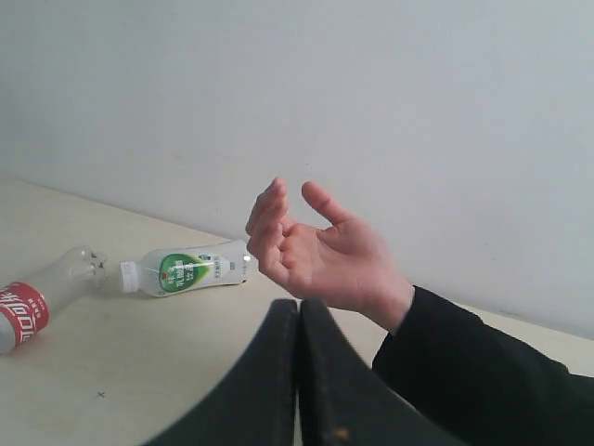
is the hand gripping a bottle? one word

No

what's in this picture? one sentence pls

A hand in a dark sleeve is held palm-up over a pale surface, with two empty-looking clear plastic bottles lying on their sides and a dark blurry shape in the foreground.

Please tell me the depth of the black sleeve at column 483, row 371 as seen from the camera.

28.6 cm.

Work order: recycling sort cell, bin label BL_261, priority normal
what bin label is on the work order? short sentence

The bin label is BL_261.

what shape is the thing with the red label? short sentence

It's roughly cylindrical, like a bottle.

